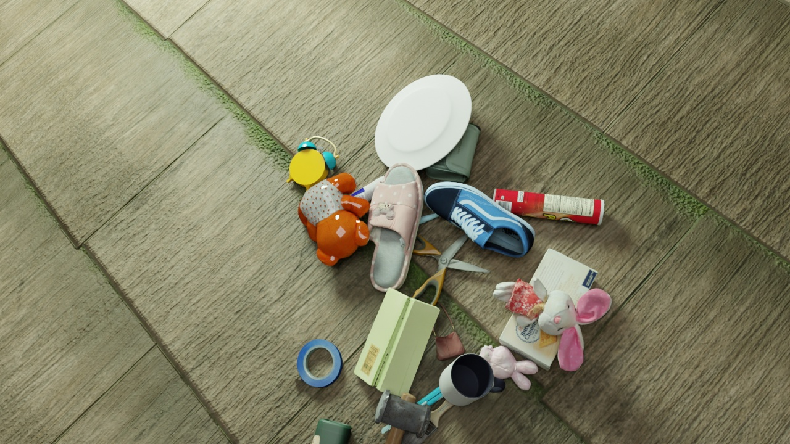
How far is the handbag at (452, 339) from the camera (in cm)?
112.1
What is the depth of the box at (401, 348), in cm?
109.3
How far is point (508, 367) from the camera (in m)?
1.041
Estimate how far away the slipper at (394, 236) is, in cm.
116.7
